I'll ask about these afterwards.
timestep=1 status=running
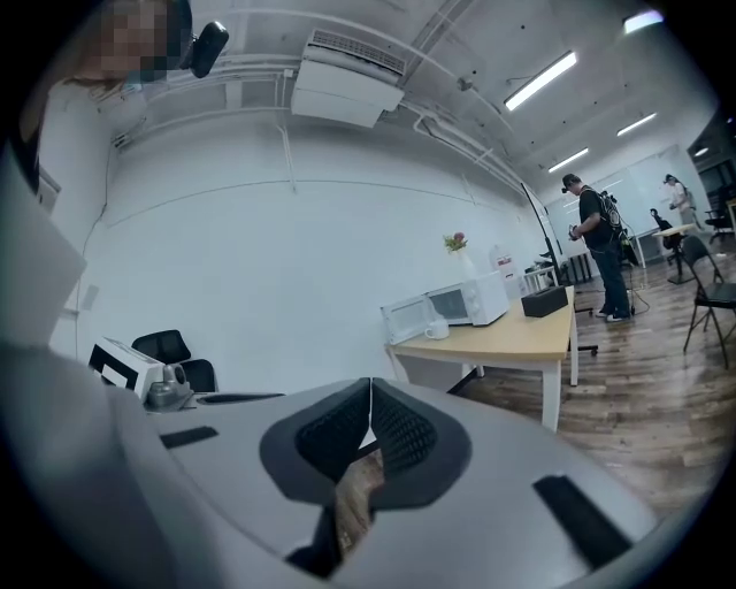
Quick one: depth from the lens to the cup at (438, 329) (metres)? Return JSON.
{"result_m": 0.88}
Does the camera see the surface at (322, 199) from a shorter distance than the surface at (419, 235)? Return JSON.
{"result": true}
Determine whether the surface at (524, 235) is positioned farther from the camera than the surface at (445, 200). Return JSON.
{"result": true}
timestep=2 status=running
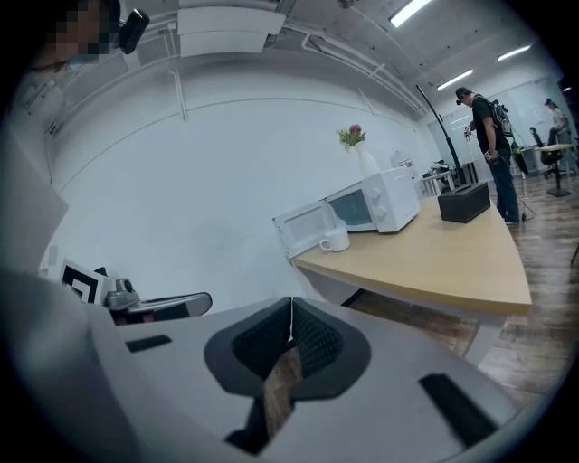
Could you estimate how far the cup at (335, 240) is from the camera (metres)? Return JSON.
{"result_m": 0.58}
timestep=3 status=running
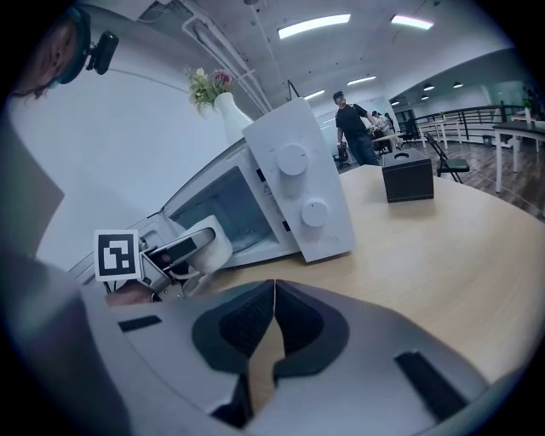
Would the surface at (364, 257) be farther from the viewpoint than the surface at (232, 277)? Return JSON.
{"result": false}
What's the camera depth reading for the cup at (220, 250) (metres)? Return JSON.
{"result_m": 0.22}
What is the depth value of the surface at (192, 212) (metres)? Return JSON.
{"result_m": 0.39}
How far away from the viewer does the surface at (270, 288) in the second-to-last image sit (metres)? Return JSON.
{"result_m": 0.91}
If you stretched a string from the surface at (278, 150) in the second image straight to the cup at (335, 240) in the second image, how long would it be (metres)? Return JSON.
{"result_m": 0.87}
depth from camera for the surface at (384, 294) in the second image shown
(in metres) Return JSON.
{"result_m": 0.30}
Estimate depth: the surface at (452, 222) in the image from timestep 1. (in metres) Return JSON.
{"result_m": 1.99}
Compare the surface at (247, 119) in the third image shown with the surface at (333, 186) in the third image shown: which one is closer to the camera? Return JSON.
{"result": "surface at (333, 186) in the third image shown"}
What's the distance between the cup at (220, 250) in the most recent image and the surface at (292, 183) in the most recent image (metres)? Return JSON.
{"result_m": 0.17}
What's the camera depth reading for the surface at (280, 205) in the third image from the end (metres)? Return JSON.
{"result_m": 1.10}
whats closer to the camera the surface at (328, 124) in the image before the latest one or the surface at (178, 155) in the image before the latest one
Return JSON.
{"result": "surface at (178, 155) in the image before the latest one"}
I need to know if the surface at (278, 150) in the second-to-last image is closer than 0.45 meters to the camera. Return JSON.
{"result": false}
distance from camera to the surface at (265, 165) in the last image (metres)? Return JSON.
{"result_m": 0.17}
